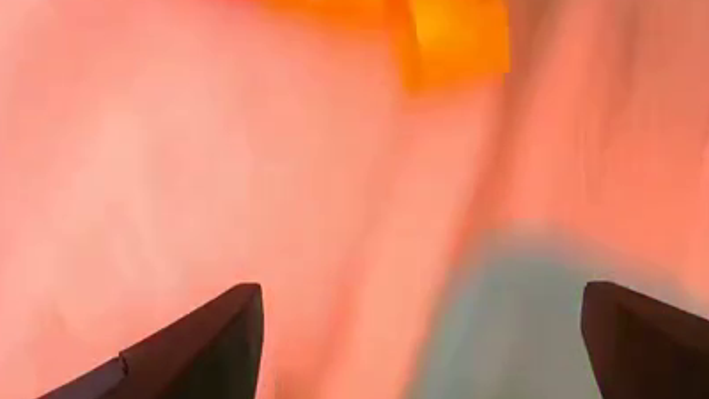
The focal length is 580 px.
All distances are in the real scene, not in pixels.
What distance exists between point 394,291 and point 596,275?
4.70 inches

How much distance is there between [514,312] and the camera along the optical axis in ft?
0.99

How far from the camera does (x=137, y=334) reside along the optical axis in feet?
0.86

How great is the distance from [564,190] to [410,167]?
9.3 cm

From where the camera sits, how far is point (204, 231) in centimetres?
27.8

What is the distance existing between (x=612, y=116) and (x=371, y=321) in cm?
19.5

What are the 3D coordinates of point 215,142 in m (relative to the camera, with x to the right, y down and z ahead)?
(-0.069, -0.028, 0.288)

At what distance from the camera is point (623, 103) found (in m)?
0.35

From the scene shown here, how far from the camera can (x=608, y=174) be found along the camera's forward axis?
33.6 cm

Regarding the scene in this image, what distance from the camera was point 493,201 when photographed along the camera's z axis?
315 millimetres

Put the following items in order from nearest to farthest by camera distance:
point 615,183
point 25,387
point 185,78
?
point 25,387, point 185,78, point 615,183

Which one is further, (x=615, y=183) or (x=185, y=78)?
(x=615, y=183)

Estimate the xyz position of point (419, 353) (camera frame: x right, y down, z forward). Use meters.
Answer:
(0.033, 0.078, 0.287)

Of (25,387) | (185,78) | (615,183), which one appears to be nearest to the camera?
(25,387)

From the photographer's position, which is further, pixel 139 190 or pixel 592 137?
pixel 592 137

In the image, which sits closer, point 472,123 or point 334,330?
point 334,330

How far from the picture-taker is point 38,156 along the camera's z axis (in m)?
0.27

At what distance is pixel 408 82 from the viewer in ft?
1.03

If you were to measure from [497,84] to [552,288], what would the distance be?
0.12m

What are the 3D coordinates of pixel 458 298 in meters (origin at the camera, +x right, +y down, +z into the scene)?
(0.054, 0.052, 0.298)

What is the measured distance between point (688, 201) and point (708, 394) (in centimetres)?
31.7

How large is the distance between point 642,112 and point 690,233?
79 mm

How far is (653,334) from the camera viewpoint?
0.271 ft
